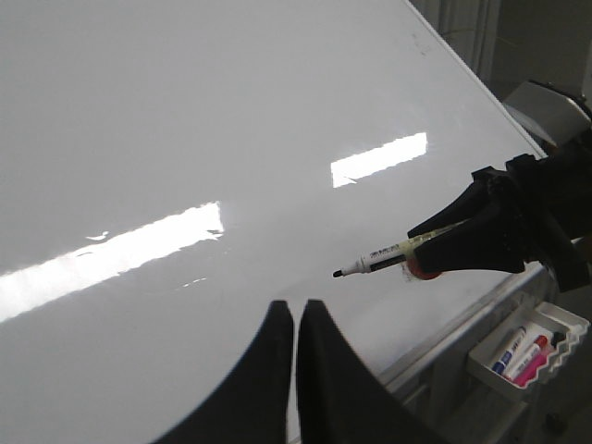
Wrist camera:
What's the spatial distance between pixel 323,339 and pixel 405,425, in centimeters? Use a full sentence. The distance from pixel 323,339 to pixel 405,425 is 2.8 cm.
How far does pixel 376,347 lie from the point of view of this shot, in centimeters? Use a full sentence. The distance between the lens and pixel 376,347 is 44.4 cm.
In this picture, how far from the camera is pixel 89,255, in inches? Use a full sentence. Measured from the camera, pixel 89,255 is 14.4 in away.
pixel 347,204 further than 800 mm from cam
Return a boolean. false
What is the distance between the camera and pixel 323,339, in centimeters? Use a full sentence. The z-distance from the camera to pixel 323,339 is 9.2 cm.
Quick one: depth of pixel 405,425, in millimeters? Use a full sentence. Pixel 405,425 is at a depth of 66 mm.
